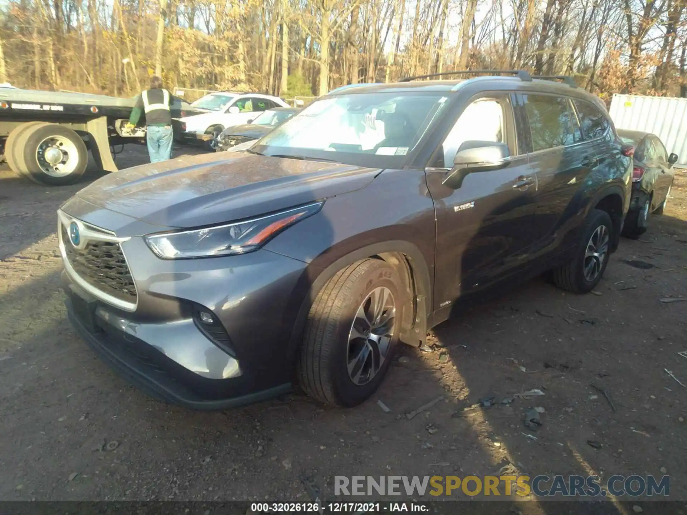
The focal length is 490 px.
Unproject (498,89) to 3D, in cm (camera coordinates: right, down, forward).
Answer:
(111, -120, 353)

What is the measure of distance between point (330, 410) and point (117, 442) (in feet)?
3.71

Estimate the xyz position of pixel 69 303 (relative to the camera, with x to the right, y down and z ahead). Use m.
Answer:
(-1.59, 0.27, 2.86)

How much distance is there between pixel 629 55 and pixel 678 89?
332cm

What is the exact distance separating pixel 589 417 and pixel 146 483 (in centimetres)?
244

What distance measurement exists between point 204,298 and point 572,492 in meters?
1.95

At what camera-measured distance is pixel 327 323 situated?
2438 mm

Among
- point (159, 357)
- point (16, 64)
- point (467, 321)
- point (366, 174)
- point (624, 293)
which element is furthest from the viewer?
point (16, 64)

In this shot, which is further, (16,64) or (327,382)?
(16,64)

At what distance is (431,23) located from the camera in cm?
2975

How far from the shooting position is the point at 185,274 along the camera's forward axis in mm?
2162

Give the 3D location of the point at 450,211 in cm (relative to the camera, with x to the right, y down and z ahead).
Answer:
(65, -28, 300)

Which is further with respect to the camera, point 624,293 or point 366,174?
point 624,293

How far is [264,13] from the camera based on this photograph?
103 ft

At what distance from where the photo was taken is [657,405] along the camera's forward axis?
9.99 ft

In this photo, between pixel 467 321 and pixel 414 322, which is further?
pixel 467 321

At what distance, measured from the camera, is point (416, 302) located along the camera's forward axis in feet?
10.0

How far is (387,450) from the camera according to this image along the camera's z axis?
2547 millimetres

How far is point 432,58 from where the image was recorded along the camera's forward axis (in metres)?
29.8

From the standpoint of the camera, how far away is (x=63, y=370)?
3088mm

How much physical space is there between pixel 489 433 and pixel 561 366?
1.07 meters

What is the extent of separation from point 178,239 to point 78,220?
751 millimetres

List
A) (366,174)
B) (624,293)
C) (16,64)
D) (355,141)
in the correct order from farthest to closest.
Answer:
(16,64) → (624,293) → (355,141) → (366,174)
